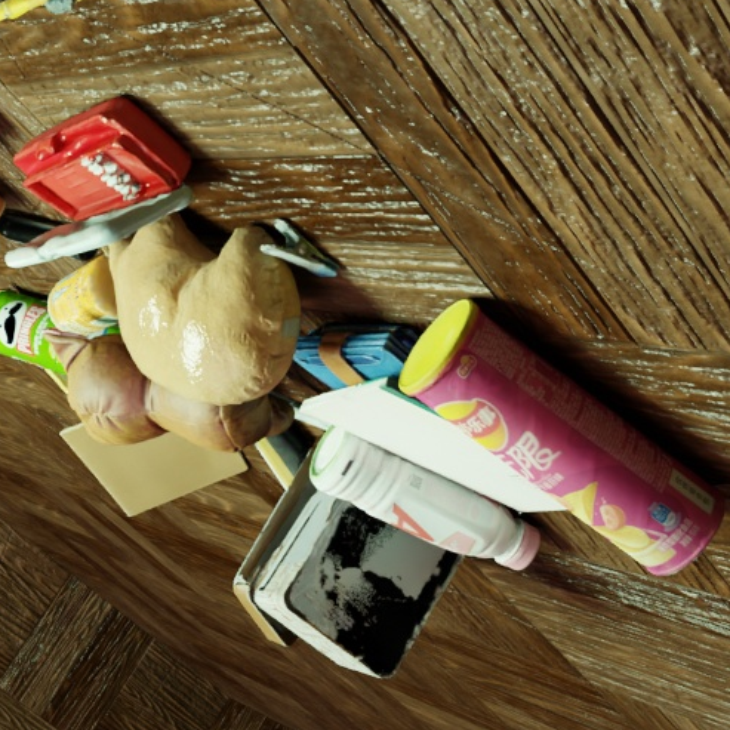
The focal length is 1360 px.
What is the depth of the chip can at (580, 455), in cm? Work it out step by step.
Opposite edges: (420, 336), (707, 547)
Real size parallel to the image plane ≈ 22.6 cm
Size in the image = √((707 - 420)² + (547 - 336)²) = 356 px
Depth = focal length · real size / size in the image = 1360 · 22.6 / 356 = 86.3 cm
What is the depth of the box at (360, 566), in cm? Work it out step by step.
Opposite edges: (261, 530), (421, 627)
Real size parallel to the image plane ≈ 16.9 cm
Size in the image = √((421 - 261)² + (627 - 530)²) = 187 px
Depth = focal length · real size / size in the image = 1360 · 16.9 / 187 = 122.9 cm
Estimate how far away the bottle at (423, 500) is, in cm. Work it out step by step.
Opposite edges: (313, 452), (535, 557)
Real size parallel to the image plane ≈ 20.3 cm
Size in the image = √((535 - 313)² + (557 - 452)²) = 246 px
Depth = focal length · real size / size in the image = 1360 · 20.3 / 246 = 112.2 cm
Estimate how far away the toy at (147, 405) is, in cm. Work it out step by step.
Opposite edges: (50, 335), (289, 426)
Real size parallel to the image plane ≈ 21.4 cm
Size in the image = √((289 - 50)² + (426 - 335)²) = 256 px
Depth = focal length · real size / size in the image = 1360 · 21.4 / 256 = 113.7 cm
